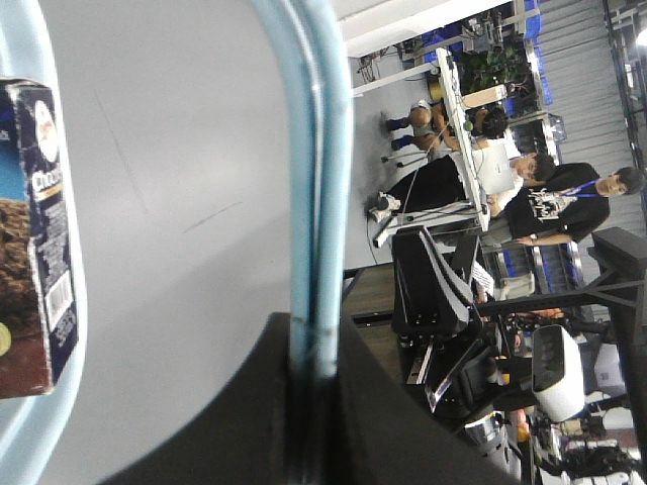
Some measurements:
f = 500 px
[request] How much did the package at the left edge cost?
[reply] Can't tell from the photo.
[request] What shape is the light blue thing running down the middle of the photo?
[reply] It is a long, narrow strip that curves toward the top.
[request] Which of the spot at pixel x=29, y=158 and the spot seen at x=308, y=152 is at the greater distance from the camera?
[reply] the spot at pixel x=29, y=158
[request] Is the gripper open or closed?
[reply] The photo doesn't show the gripper clearly enough to tell.
